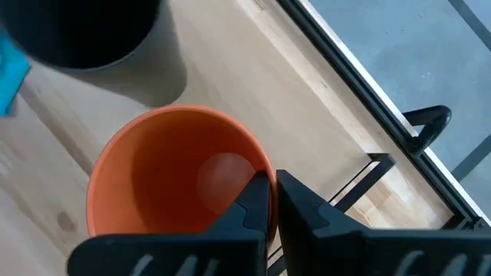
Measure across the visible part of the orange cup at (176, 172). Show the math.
Actual span ≈ 6.8 cm
Opposite edges: (94, 168), (274, 177)
Span in pixels = √((274 − 94)² + (177 − 168)²) = 180 px
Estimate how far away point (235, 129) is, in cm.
9.7
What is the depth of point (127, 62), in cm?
12.0
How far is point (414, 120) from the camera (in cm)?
41.7
